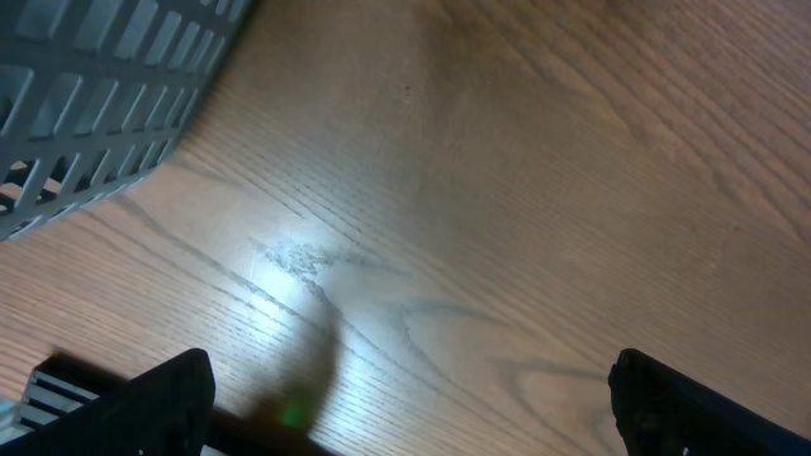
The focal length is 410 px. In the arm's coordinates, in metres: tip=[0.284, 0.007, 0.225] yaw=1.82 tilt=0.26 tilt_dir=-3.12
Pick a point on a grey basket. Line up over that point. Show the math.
Grey basket: pixel (110, 61)
Where the gripper would land: (388, 210)
Error right in the picture: about -0.111 m
Error up in the picture: about 0.082 m
Picture right, in the arm's axes = (cos(yaw), sin(yaw)) = (cos(1.82), sin(1.82)) = (-0.247, 0.969)
Picture up, in the arm's axes = (-sin(yaw), cos(yaw)) = (-0.969, -0.247)
Move = error right * picture right + error up * picture up = -0.111 * (-0.247, 0.969) + 0.082 * (-0.969, -0.247) = (-0.052, -0.128) m
New position = tip + move = (0.284, 0.007) + (-0.052, -0.128) = (0.232, -0.121) m
Distance to move = sqrt((-0.052)^2 + (-0.128)^2) = 0.138 m
Lined up to begin with (within 0.02 m)? 0.138 >= 0.02, so no
